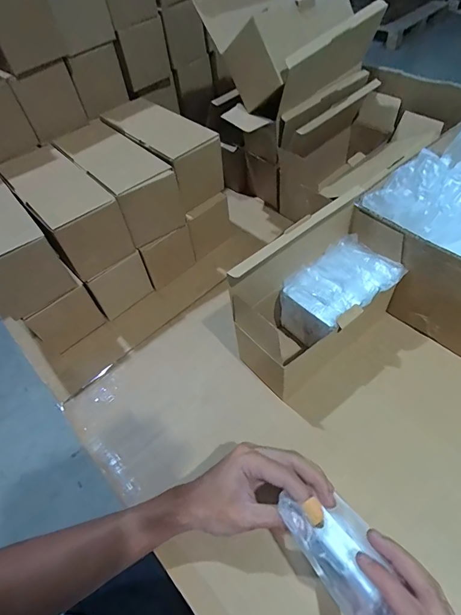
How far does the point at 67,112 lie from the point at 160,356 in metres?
0.543

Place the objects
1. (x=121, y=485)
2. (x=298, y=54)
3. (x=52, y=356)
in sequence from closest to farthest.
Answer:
(x=121, y=485), (x=298, y=54), (x=52, y=356)

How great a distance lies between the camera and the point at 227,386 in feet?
1.622

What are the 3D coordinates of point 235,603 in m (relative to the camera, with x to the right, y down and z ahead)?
(0.004, 0.295, 0.350)

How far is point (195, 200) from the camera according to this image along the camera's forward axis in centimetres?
56.7

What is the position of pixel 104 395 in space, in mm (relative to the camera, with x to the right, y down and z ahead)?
(-179, 125, 497)

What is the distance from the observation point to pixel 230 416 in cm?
46.9

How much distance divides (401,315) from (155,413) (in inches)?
14.96

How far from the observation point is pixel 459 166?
46.5 centimetres

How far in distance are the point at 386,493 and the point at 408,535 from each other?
4.2cm

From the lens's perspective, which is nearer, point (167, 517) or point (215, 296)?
point (167, 517)

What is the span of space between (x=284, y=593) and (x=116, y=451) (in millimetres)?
245

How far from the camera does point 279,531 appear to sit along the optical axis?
1.238 ft

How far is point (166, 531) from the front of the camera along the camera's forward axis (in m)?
0.342

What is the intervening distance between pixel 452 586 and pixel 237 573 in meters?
0.207

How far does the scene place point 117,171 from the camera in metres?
0.562

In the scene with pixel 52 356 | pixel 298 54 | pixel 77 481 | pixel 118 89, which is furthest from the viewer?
pixel 77 481

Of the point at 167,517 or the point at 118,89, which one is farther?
the point at 118,89

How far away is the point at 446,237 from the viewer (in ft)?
1.510

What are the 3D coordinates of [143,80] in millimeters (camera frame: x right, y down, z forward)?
(-167, -437, 675)

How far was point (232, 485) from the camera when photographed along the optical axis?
332 mm

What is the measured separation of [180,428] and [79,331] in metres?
0.226

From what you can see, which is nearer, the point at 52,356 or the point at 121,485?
the point at 121,485
